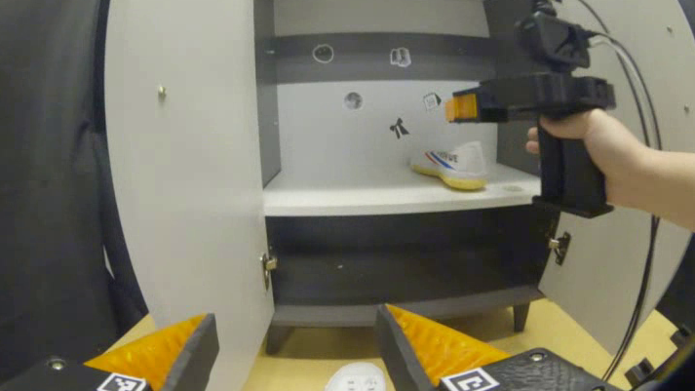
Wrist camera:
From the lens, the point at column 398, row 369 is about eleven centimetres away.
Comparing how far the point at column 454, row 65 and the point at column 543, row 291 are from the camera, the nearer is the point at column 543, row 291.
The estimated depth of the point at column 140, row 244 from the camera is fourteen centimetres.
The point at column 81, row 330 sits sixty-three centimetres from the camera.
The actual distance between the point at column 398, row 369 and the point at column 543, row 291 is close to forty-four centimetres.
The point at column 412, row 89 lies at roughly sixty-one centimetres from the camera.
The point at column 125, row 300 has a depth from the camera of seventy-nine centimetres.
